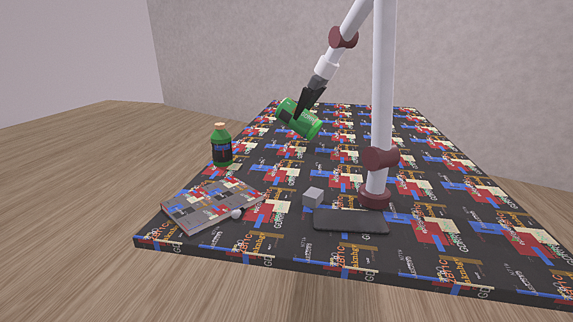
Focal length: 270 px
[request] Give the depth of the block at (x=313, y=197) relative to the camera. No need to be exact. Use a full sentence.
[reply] In camera coordinates, the block at (x=313, y=197) has a depth of 637 millimeters.
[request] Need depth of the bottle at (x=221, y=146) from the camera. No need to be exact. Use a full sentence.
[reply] Along the camera's viewing axis, the bottle at (x=221, y=146) is 814 millimeters out.
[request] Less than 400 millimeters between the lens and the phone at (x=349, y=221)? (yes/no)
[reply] no
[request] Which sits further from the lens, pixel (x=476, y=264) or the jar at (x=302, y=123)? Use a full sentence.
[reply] Seen from the camera, of the jar at (x=302, y=123) and pixel (x=476, y=264) the further one is the jar at (x=302, y=123).
